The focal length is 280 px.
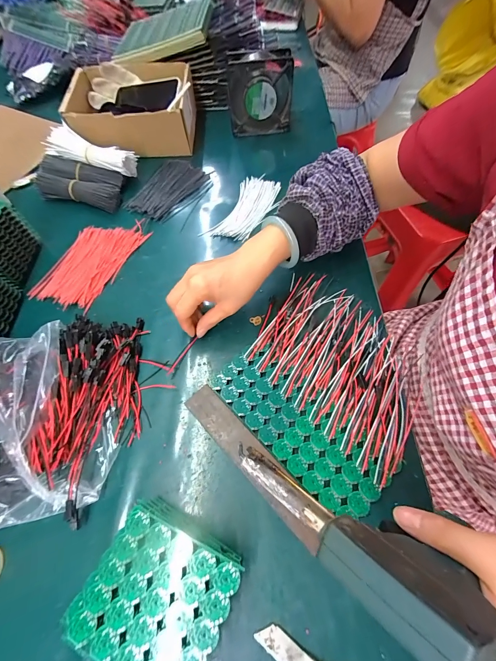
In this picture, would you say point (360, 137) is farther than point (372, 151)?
Yes

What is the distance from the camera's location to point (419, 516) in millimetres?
191

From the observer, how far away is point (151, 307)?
0.418 meters

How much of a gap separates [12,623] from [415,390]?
48.9 cm

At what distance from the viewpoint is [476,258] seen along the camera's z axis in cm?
21.9

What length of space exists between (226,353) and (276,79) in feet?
1.713

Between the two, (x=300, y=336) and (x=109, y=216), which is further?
(x=109, y=216)

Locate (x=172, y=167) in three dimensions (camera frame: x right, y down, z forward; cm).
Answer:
(-14.9, -31.8, 56.8)

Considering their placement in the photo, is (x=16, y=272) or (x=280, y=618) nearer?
(x=280, y=618)

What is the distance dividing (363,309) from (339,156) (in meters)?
0.197

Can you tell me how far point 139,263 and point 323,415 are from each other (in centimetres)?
36.2

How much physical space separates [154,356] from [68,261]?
0.774ft

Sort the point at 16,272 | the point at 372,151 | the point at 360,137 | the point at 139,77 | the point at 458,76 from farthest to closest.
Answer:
the point at 458,76, the point at 360,137, the point at 139,77, the point at 16,272, the point at 372,151

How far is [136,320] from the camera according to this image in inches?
15.72

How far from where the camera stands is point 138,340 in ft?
1.280

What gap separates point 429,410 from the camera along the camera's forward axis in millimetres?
341

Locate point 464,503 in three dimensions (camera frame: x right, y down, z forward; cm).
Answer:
(24.6, 19.8, 30.9)

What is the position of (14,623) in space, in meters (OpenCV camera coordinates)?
(-0.214, 0.269, 0.249)

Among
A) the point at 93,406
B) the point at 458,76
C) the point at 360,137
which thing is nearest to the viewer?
the point at 93,406

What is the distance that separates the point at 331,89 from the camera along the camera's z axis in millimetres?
925

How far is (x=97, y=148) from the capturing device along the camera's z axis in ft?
1.751

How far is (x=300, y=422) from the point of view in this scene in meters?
0.317

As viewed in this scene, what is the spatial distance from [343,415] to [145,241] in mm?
410
